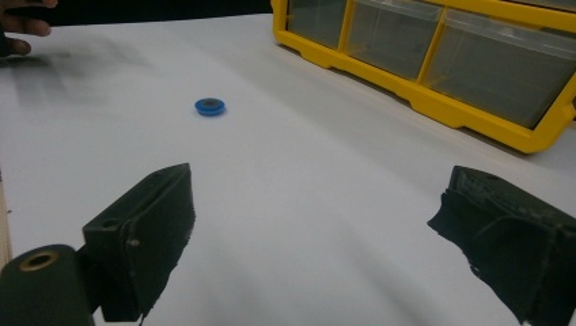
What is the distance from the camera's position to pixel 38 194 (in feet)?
0.632

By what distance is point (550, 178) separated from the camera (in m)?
0.261

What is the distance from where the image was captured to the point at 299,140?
0.892ft

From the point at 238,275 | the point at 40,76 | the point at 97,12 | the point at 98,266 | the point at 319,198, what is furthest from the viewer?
the point at 97,12

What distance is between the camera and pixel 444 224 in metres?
0.093

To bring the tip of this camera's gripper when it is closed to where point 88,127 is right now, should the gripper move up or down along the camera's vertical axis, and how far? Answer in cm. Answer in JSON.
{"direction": "up", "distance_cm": 4.0}

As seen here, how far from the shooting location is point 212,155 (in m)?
0.242

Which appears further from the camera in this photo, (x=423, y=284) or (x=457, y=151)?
(x=457, y=151)

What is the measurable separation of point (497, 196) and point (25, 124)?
0.335 metres

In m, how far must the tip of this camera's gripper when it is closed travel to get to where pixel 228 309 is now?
0.082

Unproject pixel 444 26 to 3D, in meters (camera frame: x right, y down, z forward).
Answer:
(0.159, -0.138, 0.295)

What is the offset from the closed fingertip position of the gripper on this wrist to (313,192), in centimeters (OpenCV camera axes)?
(1.0, 1.3, 10.6)

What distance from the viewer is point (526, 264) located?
66mm

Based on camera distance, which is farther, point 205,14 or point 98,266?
point 205,14

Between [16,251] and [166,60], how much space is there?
301 millimetres

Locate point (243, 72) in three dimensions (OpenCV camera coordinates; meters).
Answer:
(-0.056, -0.119, 0.384)

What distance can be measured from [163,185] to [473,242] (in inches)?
3.34

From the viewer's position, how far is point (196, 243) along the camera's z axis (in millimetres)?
174

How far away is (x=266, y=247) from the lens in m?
0.176

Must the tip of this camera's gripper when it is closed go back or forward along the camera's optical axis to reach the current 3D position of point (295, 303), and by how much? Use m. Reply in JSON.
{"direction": "forward", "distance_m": 0.039}

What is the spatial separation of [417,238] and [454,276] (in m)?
0.030

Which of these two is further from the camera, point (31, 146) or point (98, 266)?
point (31, 146)

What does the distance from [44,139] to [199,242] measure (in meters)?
0.173

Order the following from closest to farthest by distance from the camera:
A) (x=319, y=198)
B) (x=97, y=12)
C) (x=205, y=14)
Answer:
(x=319, y=198), (x=97, y=12), (x=205, y=14)

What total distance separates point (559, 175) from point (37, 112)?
0.481 meters

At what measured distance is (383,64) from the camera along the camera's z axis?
365 millimetres

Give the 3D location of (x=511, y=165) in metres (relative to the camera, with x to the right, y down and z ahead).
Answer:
(0.209, 0.001, 0.272)
